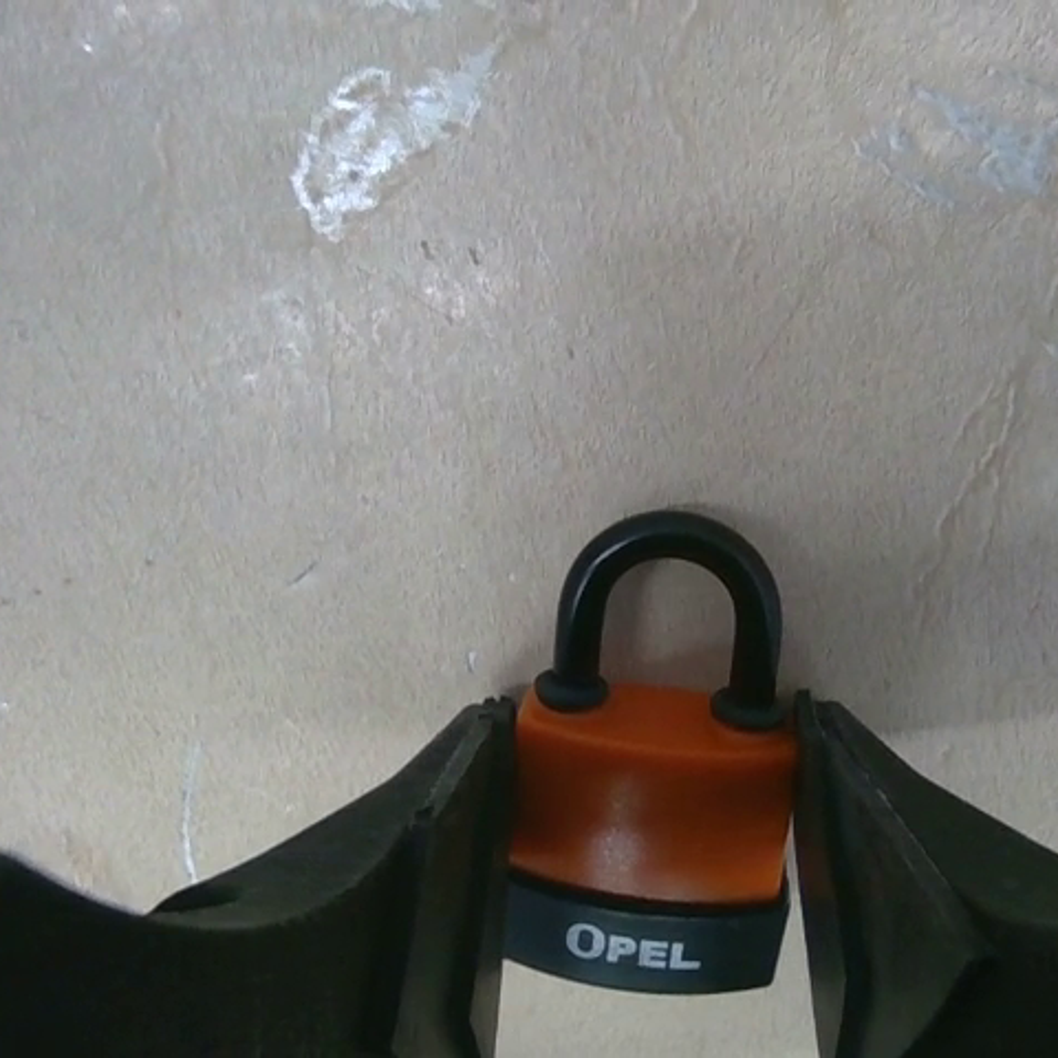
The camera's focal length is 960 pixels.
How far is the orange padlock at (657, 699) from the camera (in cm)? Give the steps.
True span ≈ 7.1 cm
Opposite edges: (644, 991), (666, 511)
Span in pixels = √((666 − 644)² + (991 − 511)²) = 481 px
Depth = focal length × true span ÷ span in pixels = 960 × 7.1 ÷ 481 = 14.2 cm
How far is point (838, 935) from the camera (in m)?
0.107
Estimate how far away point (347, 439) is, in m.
0.141
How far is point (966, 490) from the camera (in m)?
0.138
